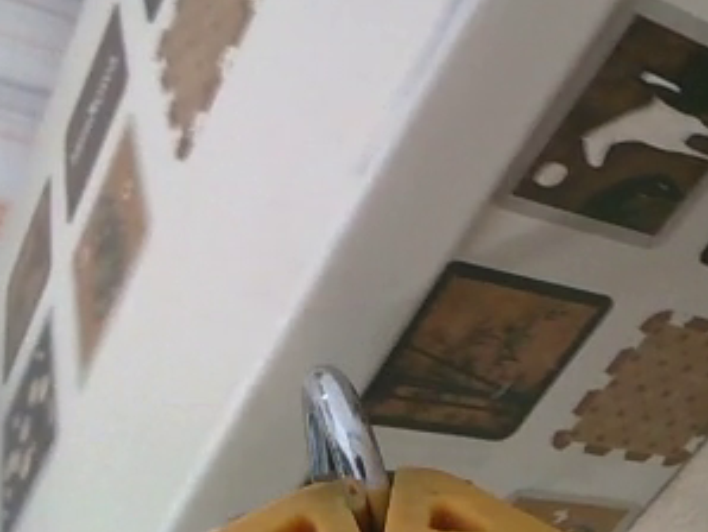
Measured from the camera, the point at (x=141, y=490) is 132mm away.
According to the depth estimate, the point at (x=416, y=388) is 123mm from the camera.
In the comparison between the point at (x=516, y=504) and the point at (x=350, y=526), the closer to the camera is the point at (x=350, y=526).
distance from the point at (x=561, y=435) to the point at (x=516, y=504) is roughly 15mm
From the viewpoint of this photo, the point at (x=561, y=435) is 140mm away.
